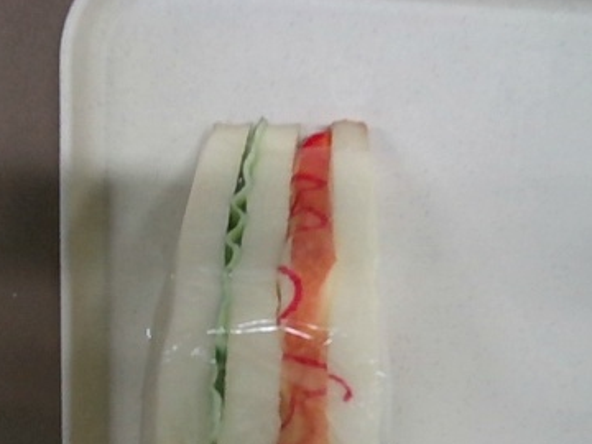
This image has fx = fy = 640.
### For this image, is the camera closer to the surface at (89, 127) or not, when compared with the sandwich at (270, 390)?
[1] Yes
[2] No
[2]

